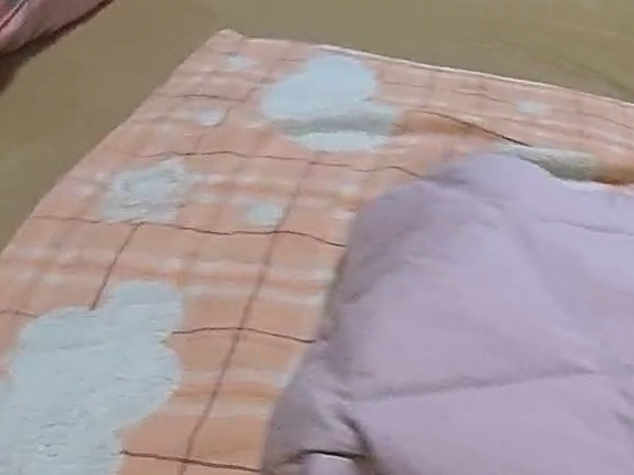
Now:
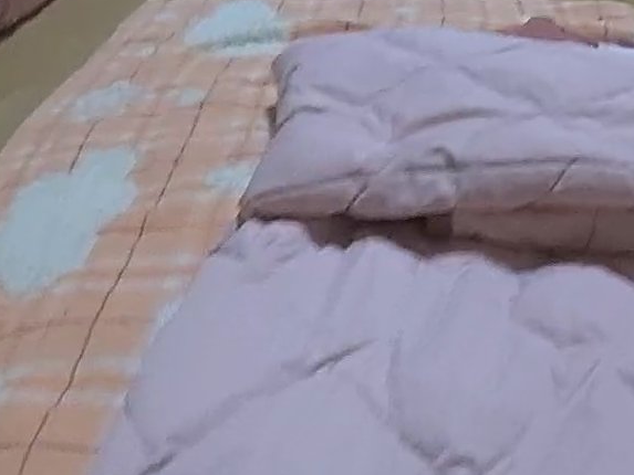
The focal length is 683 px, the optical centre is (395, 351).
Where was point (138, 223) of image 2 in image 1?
[181, 447]
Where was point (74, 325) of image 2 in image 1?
out of view
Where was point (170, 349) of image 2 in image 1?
out of view
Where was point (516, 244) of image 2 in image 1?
out of view
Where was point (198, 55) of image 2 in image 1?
[277, 139]
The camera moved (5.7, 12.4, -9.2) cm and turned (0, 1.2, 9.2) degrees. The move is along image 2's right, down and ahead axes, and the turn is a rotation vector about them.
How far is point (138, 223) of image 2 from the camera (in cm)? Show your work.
In image 1: (181, 447)
Lens distortion: too large to triangulate
Depth by eye: about 35.8 cm
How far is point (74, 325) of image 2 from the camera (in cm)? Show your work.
In image 1: out of view, so can't triangulate
Depth by eye: about 29.8 cm
